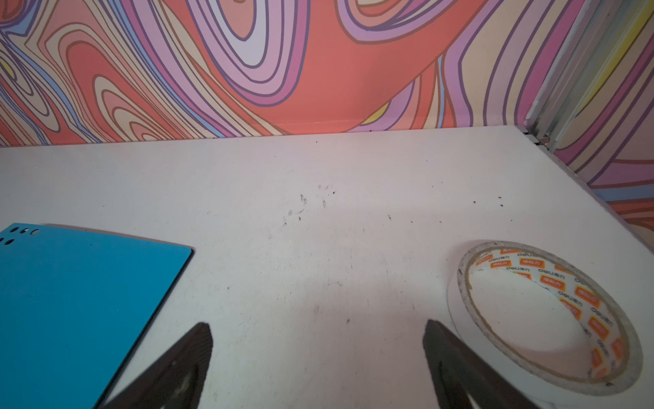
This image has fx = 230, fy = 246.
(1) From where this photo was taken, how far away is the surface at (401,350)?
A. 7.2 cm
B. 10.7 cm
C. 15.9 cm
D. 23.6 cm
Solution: C. 15.9 cm
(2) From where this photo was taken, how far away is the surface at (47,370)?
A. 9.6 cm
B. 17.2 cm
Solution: B. 17.2 cm
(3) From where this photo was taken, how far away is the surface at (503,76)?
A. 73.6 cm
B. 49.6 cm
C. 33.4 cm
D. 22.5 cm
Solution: C. 33.4 cm
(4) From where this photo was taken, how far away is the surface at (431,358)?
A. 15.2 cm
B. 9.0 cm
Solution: B. 9.0 cm
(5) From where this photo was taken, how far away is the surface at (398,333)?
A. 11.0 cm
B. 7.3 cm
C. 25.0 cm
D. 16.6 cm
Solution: D. 16.6 cm
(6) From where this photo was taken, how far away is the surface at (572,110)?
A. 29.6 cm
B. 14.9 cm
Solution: A. 29.6 cm
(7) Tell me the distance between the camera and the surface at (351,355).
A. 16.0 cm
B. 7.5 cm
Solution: A. 16.0 cm
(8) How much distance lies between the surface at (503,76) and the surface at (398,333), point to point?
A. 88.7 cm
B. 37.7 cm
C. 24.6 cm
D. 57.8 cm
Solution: B. 37.7 cm
